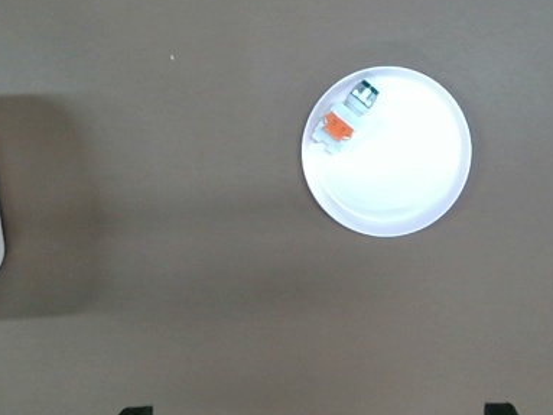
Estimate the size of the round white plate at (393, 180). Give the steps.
Actual size ≈ 18.4 cm
Edges: (386, 67), (386, 236)
Size in pixels = 236 - 67 = 169 px
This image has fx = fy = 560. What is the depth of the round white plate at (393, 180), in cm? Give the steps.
Distance from the camera = focal length × actual size / size in pixels = 560 × 18.4 / 169 = 61.0 cm
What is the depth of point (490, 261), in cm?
64.1
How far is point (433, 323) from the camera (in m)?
0.65
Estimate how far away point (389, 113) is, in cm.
61.4
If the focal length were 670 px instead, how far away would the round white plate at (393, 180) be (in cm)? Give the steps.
Distance from the camera = focal length × actual size / size in pixels = 670 × 18.4 / 169 = 72.9 cm
